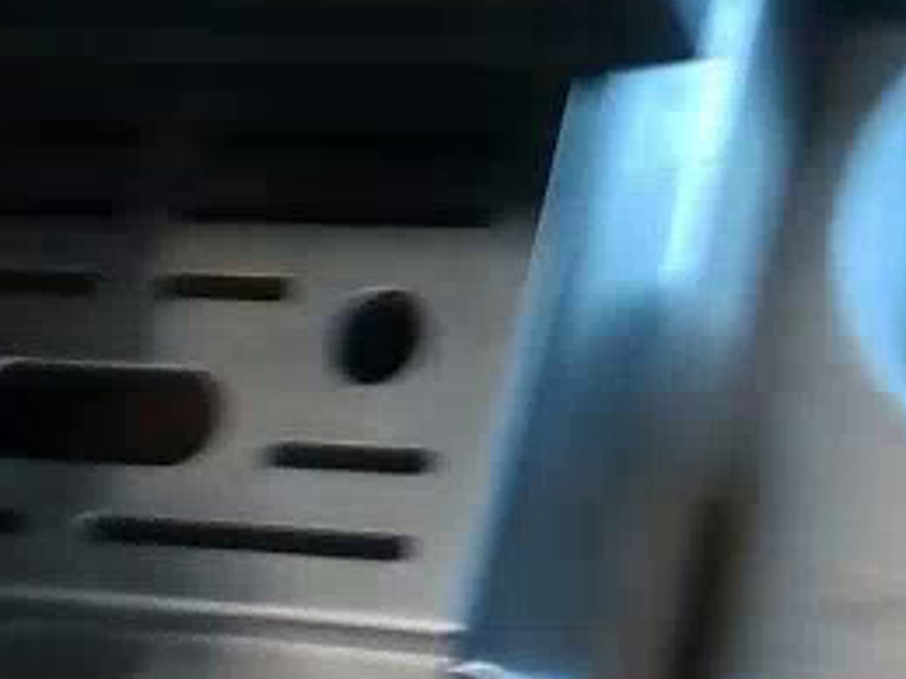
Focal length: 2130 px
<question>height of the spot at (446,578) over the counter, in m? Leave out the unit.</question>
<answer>0.057</answer>
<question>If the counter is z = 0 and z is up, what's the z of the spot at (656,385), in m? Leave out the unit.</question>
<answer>0.050</answer>
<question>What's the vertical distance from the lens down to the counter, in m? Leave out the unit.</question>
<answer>0.376</answer>
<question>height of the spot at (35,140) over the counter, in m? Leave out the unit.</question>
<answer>0.055</answer>
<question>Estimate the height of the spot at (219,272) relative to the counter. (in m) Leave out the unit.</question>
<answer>0.055</answer>
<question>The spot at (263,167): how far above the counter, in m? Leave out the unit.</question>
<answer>0.055</answer>
